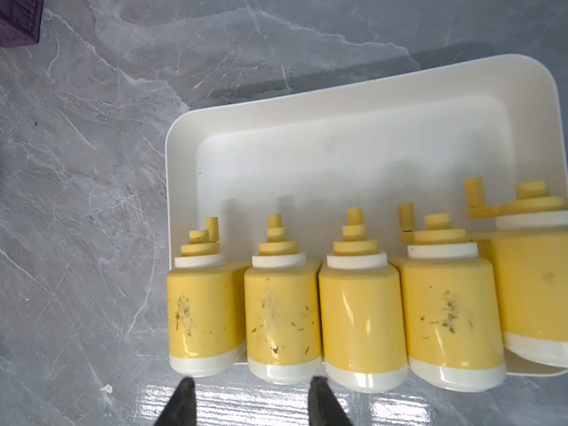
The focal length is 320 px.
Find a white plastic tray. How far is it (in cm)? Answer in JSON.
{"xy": [373, 144], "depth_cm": 26.2}
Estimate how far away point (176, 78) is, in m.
0.32
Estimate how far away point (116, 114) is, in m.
0.34
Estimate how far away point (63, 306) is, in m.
0.34
